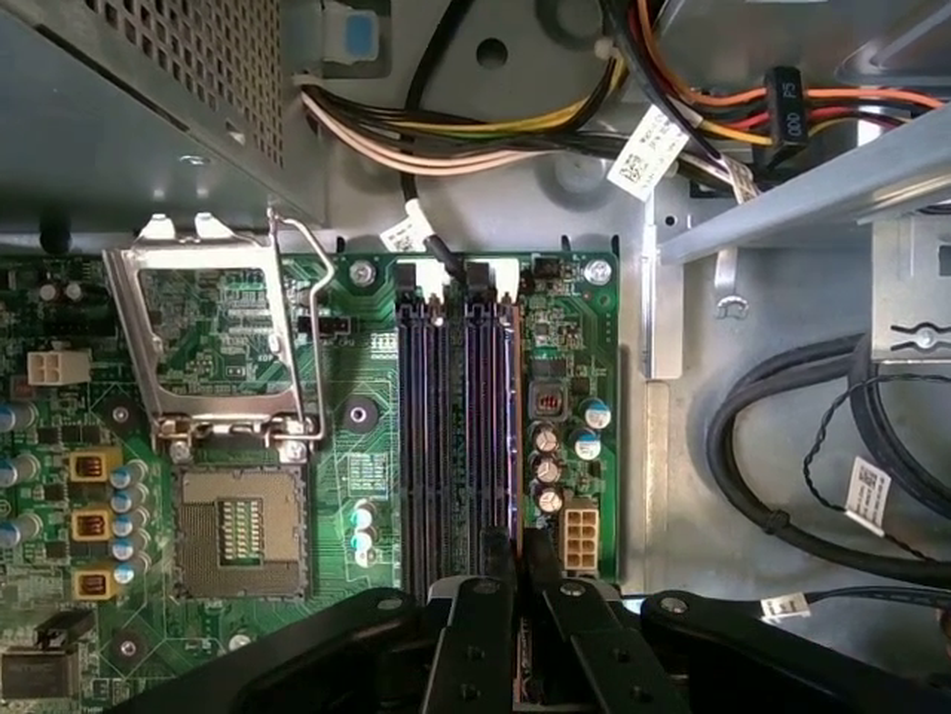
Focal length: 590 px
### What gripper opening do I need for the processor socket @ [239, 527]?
4 cm or so.

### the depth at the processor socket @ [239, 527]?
Roughly 18 cm.

